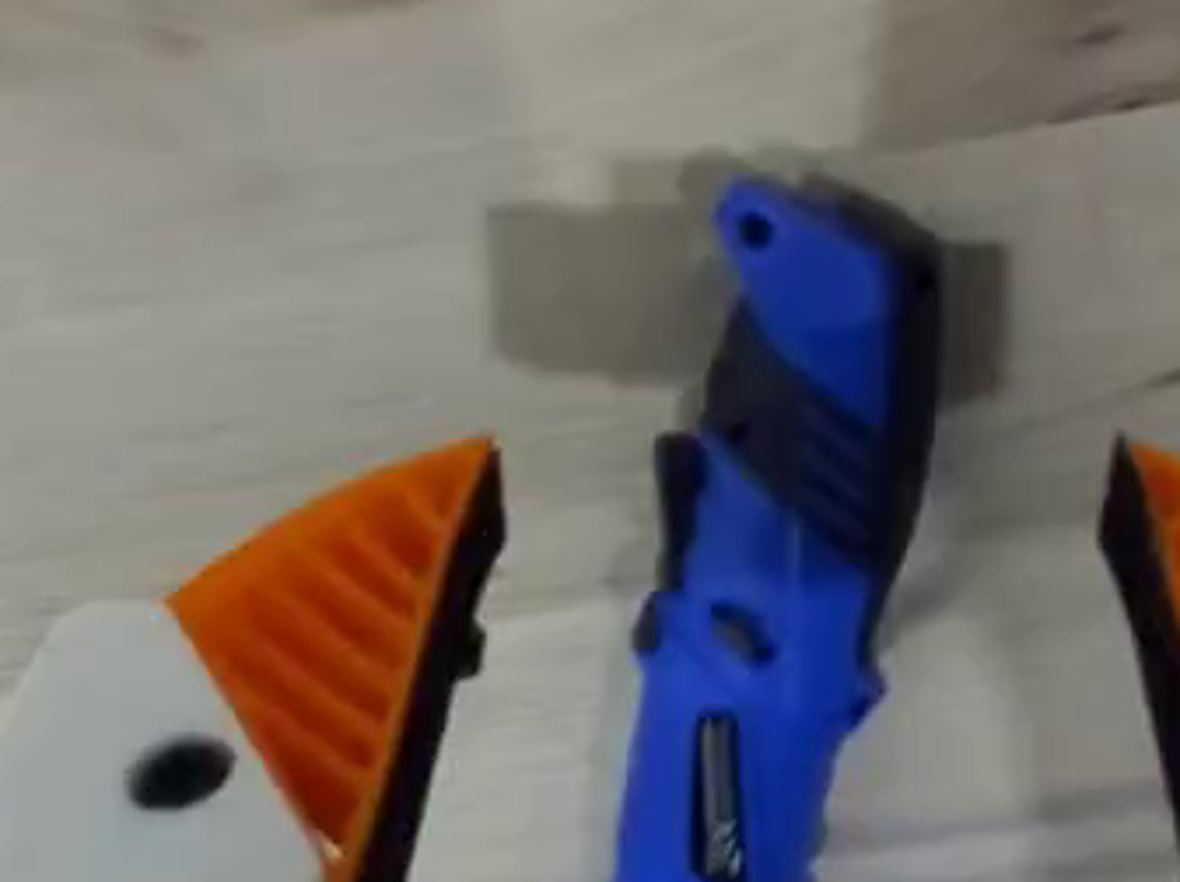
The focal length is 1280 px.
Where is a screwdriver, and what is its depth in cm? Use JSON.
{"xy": [768, 708], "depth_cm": 26.1}
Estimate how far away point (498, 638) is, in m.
0.303
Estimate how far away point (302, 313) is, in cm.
26.7
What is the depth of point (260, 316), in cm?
26.7
